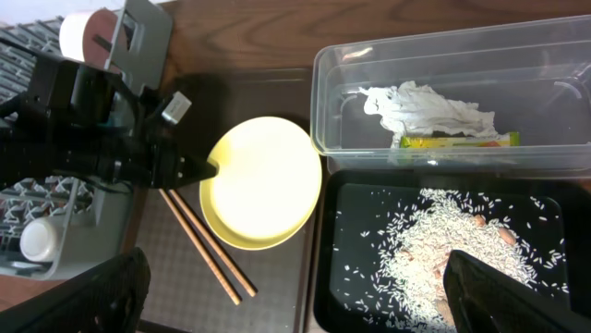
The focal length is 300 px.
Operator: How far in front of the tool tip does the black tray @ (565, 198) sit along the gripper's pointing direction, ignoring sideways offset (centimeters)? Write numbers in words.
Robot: Twenty-one centimetres.
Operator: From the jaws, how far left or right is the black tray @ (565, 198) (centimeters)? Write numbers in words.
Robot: Thirty centimetres to the right.
